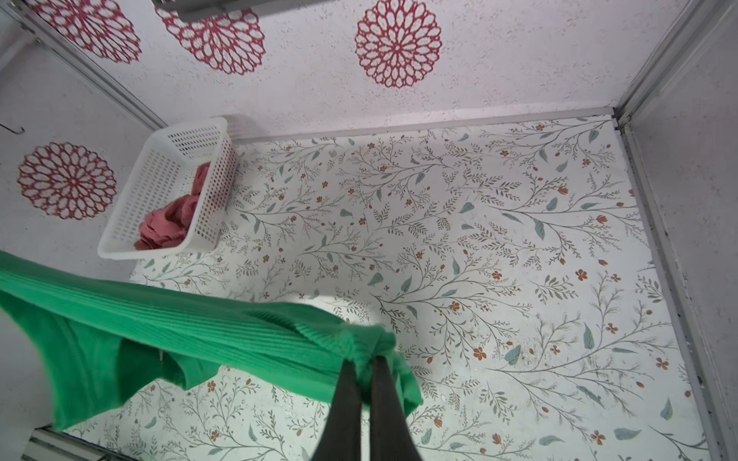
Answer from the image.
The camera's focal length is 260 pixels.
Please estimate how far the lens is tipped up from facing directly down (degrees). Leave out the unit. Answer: 27
